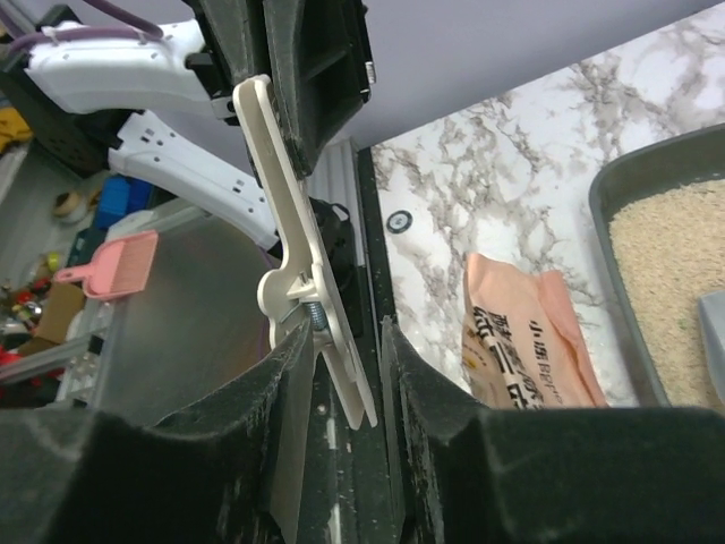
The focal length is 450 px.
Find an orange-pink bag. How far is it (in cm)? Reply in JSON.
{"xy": [527, 362], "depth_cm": 33.3}
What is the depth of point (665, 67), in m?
0.60
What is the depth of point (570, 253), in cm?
52.3
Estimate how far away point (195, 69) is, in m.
0.31
